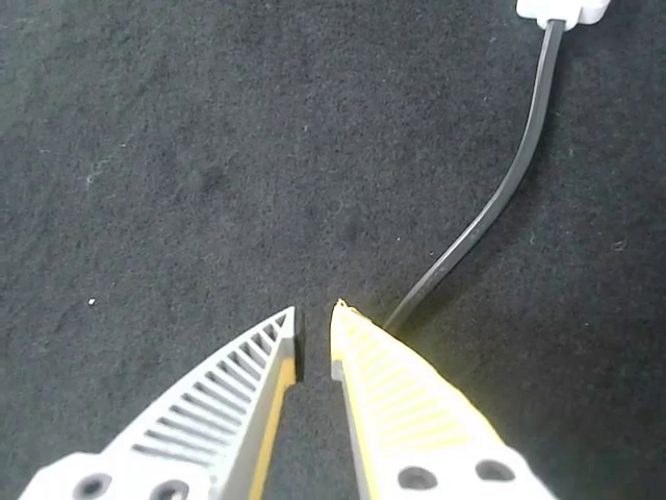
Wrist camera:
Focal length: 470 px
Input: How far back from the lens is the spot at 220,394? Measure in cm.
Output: 9.5cm
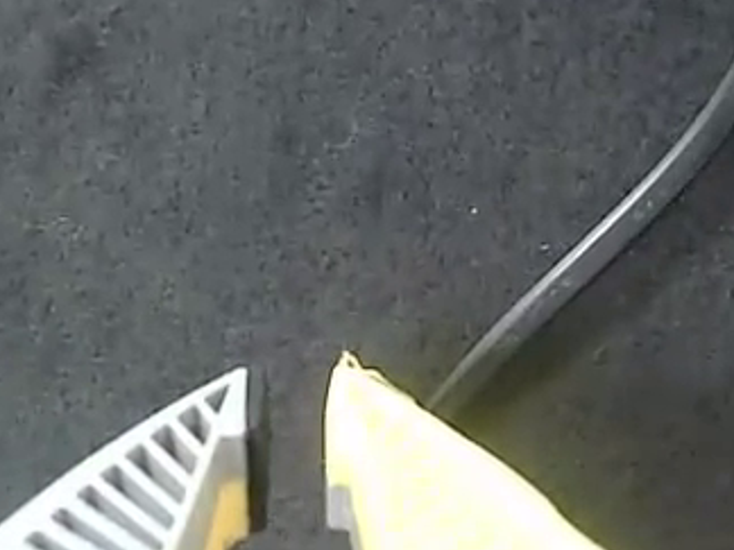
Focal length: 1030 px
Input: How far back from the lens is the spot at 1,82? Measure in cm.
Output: 17.7cm
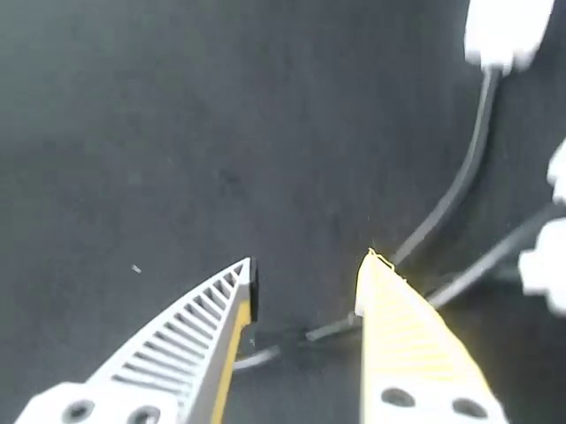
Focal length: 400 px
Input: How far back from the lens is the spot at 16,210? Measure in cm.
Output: 24.3cm
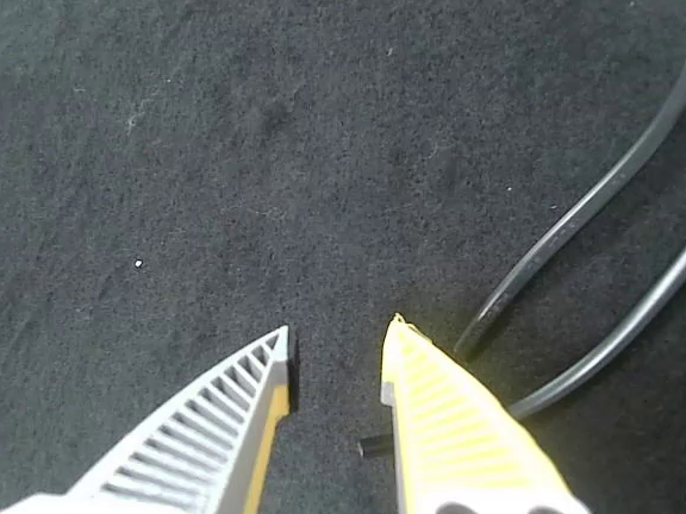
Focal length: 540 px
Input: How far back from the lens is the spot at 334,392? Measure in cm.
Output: 15.2cm
